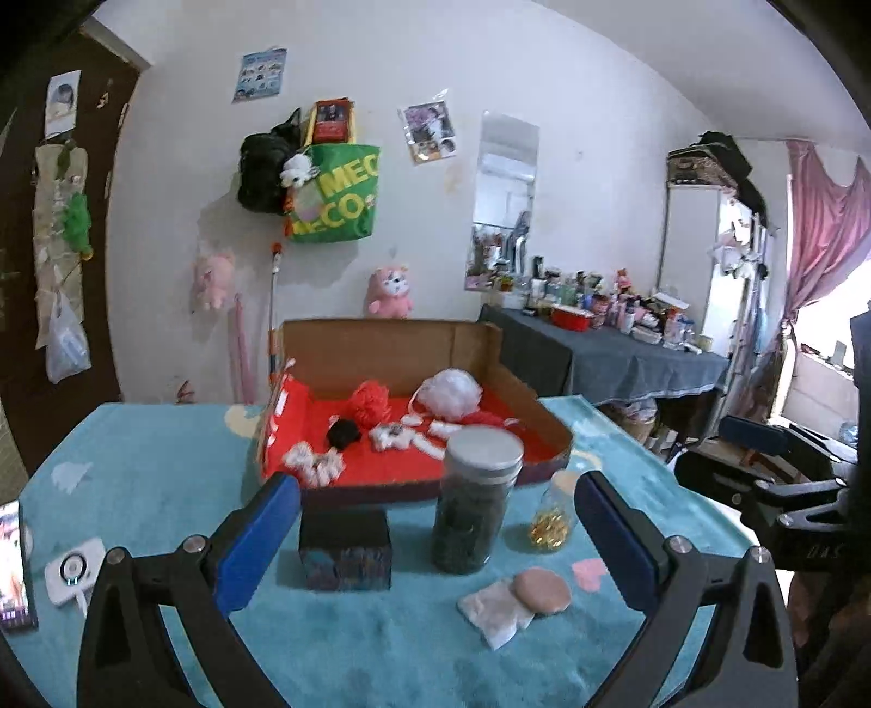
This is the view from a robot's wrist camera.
Tell me the width of the red puff @ (367, 404) in the real world. -> 2.3 in.
